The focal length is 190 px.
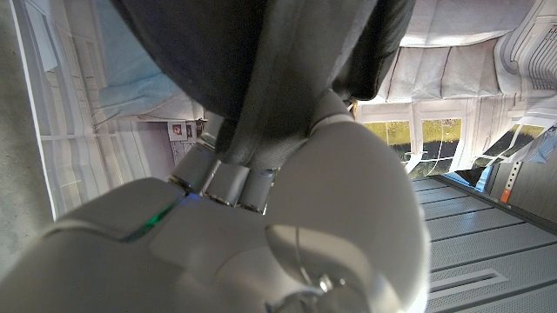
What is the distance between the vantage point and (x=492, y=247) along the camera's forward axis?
4.374ft

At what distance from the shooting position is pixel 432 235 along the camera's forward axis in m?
1.441

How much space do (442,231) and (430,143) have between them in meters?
1.252

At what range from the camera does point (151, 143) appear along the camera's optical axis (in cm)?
53.1

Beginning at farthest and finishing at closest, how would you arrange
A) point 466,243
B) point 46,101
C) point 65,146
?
point 466,243
point 65,146
point 46,101

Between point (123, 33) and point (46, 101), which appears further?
point (123, 33)

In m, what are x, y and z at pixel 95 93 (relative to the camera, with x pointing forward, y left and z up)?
(0.485, 0.451, 0.157)

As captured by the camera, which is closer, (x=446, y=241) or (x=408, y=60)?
(x=408, y=60)

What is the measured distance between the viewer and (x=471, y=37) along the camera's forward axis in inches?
23.72

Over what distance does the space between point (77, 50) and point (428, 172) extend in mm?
1085

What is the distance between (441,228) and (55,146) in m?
2.140

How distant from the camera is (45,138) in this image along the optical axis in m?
0.400

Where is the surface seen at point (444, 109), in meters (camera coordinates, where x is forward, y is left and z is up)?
(0.647, -0.568, 0.159)

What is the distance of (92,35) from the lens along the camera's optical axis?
45.8 cm

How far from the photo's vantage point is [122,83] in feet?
1.591

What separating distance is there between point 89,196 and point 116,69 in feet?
1.014

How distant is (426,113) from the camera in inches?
25.23

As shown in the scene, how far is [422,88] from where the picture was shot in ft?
2.086

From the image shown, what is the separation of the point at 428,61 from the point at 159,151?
85.1cm

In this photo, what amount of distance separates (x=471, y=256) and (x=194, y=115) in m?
1.820

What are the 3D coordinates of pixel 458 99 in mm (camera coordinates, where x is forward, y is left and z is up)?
(652, -620, 193)

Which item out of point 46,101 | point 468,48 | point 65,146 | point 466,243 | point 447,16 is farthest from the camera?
point 466,243
